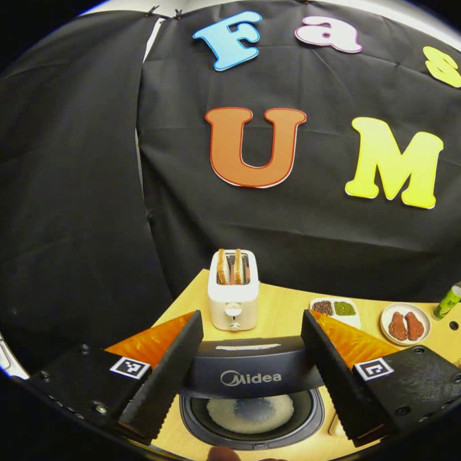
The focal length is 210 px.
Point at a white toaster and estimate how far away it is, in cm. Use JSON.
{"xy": [234, 290], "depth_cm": 42.2}
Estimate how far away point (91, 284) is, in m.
0.552
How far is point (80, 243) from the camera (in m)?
0.502
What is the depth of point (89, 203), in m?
0.510
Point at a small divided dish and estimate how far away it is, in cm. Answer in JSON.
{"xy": [334, 308], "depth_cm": 55.6}
